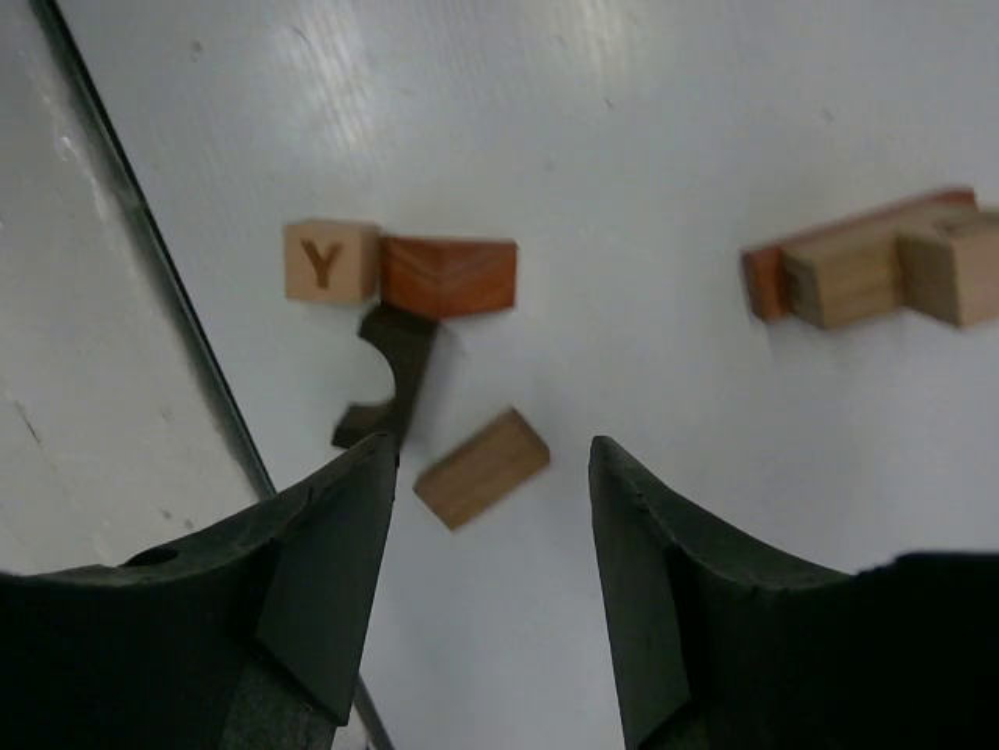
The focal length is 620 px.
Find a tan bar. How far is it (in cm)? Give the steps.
Pixel: (481, 466)
Opposite edges: (430, 510), (534, 432)
Size in pixels = √((534 − 430)² + (510 − 432)²) = 130 px
Real size ≈ 6.1 cm
Distance from the camera = focal length × real size / size in pixels = 620 × 6.1 / 130 = 29.1 cm
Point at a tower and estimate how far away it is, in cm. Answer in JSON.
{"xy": [867, 271], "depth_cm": 21.9}
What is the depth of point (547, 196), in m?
0.255
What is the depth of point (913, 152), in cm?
24.7
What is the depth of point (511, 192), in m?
0.255
